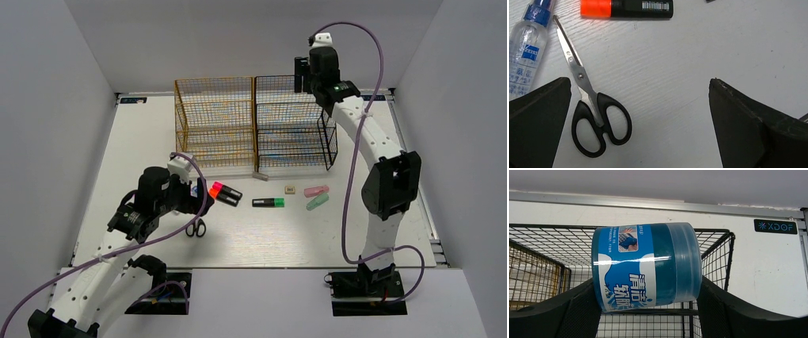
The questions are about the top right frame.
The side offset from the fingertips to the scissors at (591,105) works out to 6 centimeters to the left.
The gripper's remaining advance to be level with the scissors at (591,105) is 5 centimeters.
